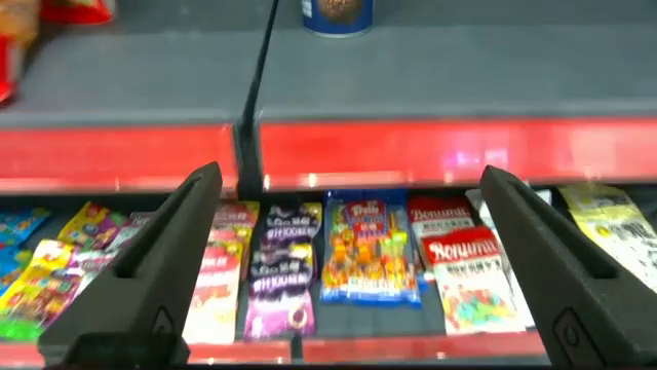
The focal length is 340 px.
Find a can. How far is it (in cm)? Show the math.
Position in the image: (336, 19)
Edges: (303, 19), (372, 19)
Span in the image = 372 - 303 = 69 px
Physical span ~ 5.9 cm
Depth = focal length * physical span / span in the image = 340 * 5.9 / 69 = 29.1 cm
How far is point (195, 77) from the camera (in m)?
0.244
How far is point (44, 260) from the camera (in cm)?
58.3
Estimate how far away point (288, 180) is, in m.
0.218
